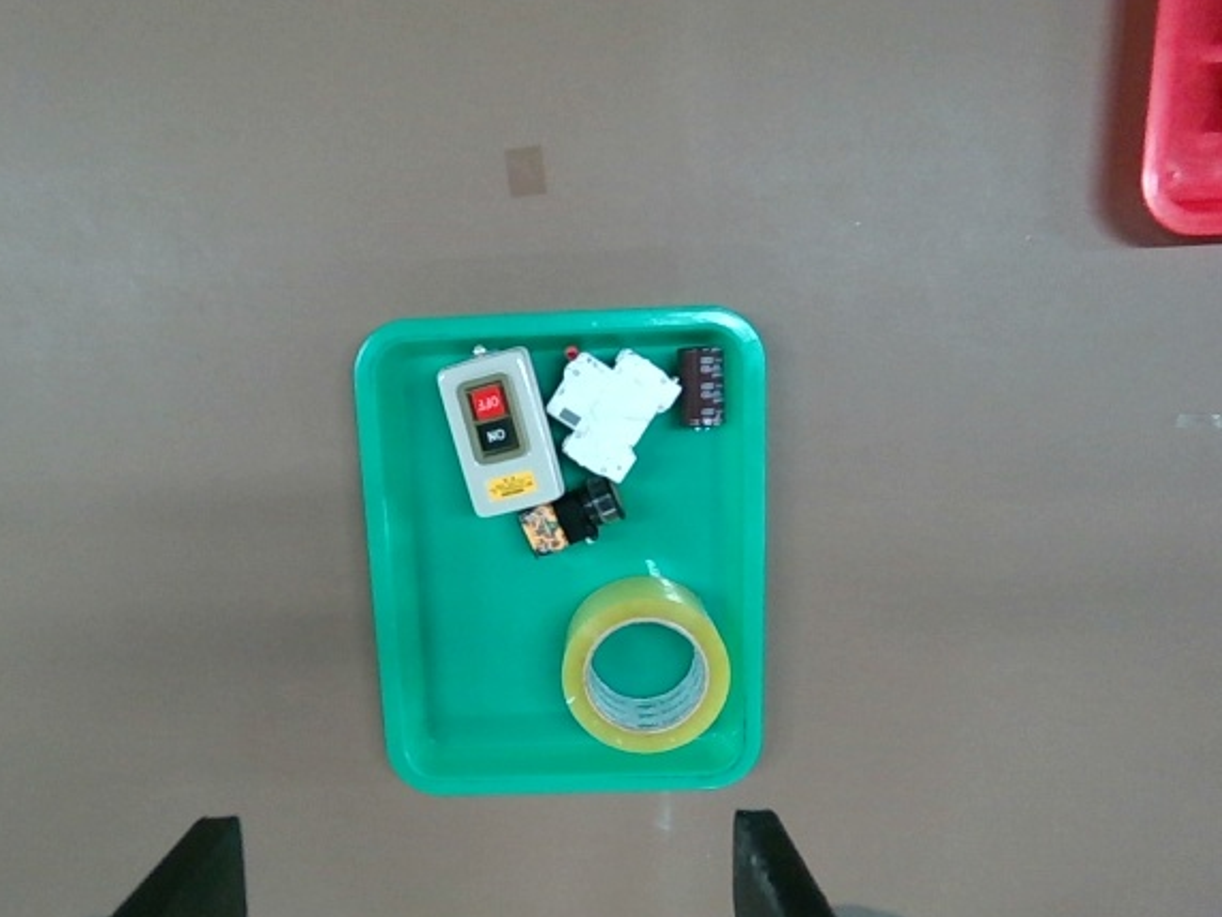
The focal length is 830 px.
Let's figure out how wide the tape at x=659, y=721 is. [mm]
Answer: approximately 109 mm
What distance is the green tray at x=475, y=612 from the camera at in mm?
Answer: approximately 592 mm
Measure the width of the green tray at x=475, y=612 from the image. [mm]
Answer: approximately 263 mm
